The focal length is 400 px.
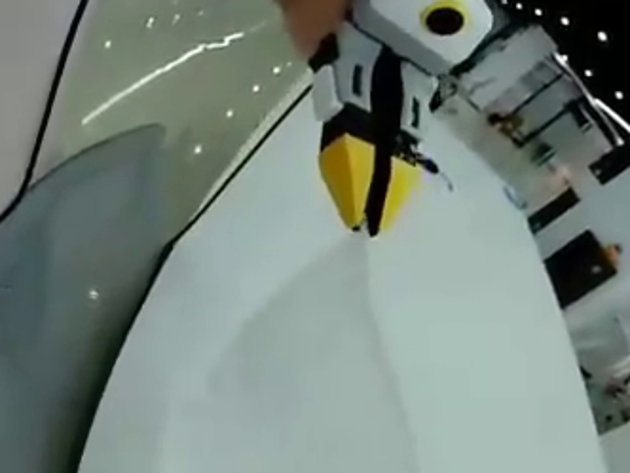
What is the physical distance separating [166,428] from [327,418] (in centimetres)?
20.5

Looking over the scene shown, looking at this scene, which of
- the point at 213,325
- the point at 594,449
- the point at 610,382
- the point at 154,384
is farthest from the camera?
the point at 610,382

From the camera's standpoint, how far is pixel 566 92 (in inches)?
207.01

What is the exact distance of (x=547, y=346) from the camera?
995 millimetres

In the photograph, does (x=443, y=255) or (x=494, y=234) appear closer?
(x=443, y=255)

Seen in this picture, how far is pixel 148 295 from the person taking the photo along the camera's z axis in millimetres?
435

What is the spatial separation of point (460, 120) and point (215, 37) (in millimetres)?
3651

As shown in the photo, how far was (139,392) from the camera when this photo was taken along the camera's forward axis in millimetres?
358

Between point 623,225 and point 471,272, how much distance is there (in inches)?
98.93

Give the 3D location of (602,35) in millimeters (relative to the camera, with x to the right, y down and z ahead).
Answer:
(3446, -2887, 3789)

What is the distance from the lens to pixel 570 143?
533.3 cm

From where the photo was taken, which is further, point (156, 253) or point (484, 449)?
point (484, 449)

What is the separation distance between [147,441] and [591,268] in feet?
9.379

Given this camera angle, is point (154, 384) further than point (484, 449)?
No

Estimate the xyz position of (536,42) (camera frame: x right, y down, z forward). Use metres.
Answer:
(3.212, -3.267, 5.154)

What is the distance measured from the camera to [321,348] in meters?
0.530

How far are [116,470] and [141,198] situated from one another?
27.3 cm

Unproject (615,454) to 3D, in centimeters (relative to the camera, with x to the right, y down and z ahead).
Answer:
(186.0, 136.5, 172.4)

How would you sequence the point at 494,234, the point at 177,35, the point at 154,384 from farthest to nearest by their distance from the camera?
the point at 177,35 > the point at 494,234 > the point at 154,384

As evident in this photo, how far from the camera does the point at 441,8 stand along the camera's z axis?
207 millimetres

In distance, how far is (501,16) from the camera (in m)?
5.235

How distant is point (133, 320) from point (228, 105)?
271.7cm

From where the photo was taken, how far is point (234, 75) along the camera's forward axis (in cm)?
318.5
